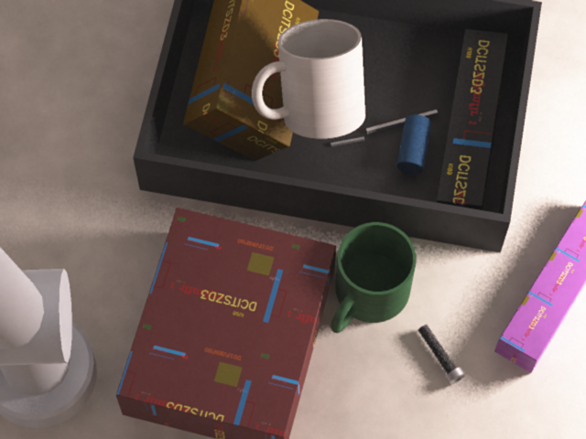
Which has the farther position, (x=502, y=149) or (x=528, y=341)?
(x=502, y=149)

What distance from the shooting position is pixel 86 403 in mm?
1480

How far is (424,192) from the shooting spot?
1.57m

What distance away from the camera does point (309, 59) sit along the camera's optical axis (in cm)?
145.1

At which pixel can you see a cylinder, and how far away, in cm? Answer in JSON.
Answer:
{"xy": [414, 144], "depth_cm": 156.4}

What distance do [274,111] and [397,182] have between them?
166 millimetres

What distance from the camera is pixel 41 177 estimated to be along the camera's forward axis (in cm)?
158.2

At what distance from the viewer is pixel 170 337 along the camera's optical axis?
4.727ft

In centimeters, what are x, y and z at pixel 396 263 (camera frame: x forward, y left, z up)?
(153.8, -10.6, -4.5)

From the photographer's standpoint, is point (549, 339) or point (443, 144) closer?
point (549, 339)

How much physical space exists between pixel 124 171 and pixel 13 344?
34.1 cm

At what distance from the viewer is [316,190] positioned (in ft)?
4.91

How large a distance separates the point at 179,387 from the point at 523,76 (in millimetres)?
479

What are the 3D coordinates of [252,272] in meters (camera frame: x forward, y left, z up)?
(1.469, 0.040, -0.051)

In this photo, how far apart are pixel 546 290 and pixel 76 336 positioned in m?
0.46

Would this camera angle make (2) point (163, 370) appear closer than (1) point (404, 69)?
Yes

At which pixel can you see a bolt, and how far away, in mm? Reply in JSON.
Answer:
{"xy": [441, 355], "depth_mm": 1487}

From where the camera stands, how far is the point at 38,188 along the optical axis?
157.7cm

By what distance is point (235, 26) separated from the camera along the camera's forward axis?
1535mm
